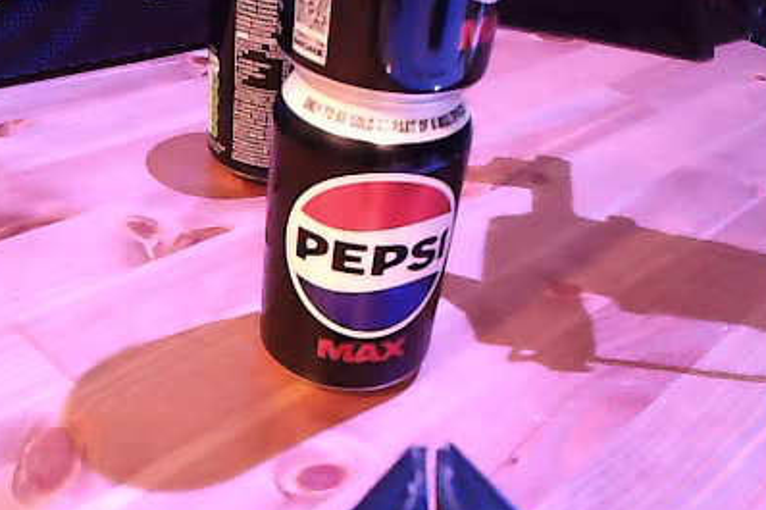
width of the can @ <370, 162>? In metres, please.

Approx. 0.058 metres.

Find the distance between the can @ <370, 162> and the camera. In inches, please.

Approx. 9.9 inches.

